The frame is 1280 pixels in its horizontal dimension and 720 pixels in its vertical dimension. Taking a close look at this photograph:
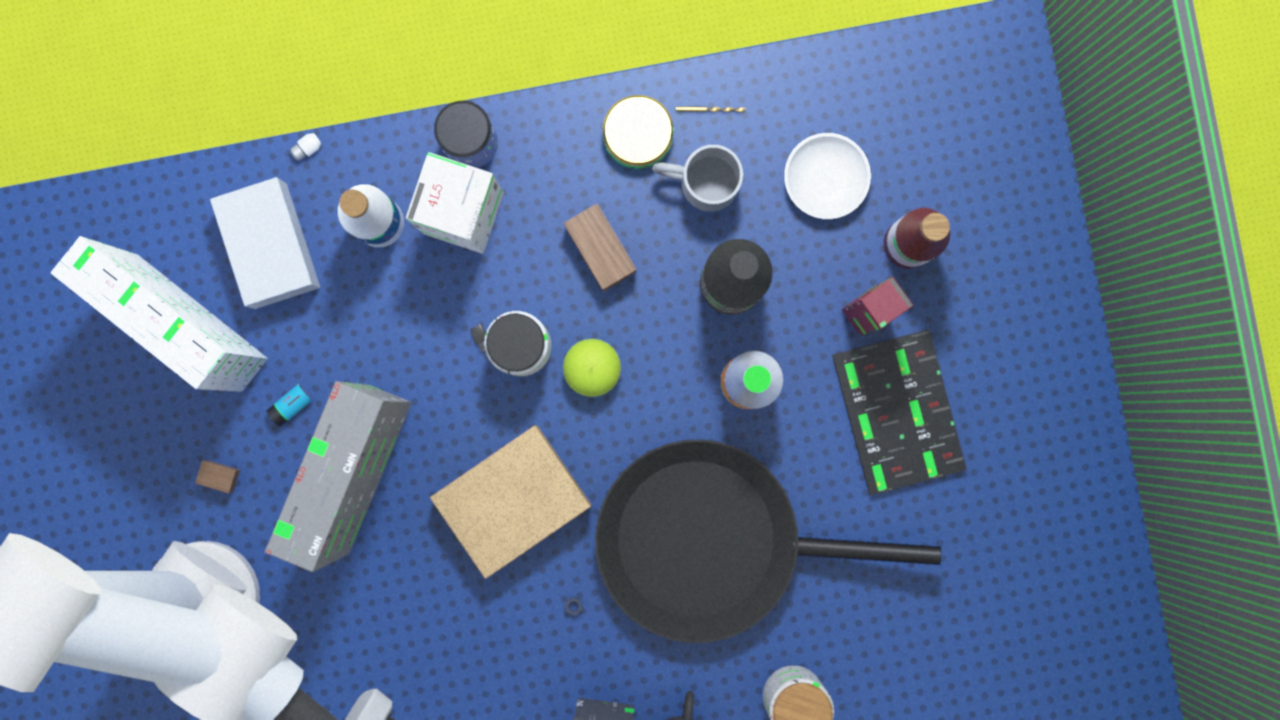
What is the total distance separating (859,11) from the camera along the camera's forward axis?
3.181 meters

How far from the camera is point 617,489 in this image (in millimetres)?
2449

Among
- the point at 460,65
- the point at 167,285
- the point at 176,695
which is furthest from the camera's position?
the point at 460,65

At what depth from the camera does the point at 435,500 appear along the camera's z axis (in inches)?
95.32

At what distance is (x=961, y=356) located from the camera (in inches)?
97.99

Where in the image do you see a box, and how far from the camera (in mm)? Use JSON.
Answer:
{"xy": [510, 501], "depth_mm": 2421}

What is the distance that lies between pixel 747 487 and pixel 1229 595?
0.587 meters

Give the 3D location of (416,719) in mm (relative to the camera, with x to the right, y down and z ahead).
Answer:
(-268, 430, 2476)

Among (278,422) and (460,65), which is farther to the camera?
(460,65)

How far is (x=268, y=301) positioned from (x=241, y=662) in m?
0.563

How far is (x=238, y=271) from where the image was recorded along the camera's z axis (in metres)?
2.421

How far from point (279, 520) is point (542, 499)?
1.146 ft

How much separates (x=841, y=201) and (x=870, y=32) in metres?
0.209

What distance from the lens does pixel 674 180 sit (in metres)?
2.494

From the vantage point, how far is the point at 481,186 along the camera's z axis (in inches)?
90.25

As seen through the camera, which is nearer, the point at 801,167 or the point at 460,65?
the point at 801,167

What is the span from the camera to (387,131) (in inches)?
98.21

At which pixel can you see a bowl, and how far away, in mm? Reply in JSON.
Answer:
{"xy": [827, 175], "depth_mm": 2490}

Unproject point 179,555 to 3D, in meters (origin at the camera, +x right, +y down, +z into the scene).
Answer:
(-0.516, 0.219, 2.318)
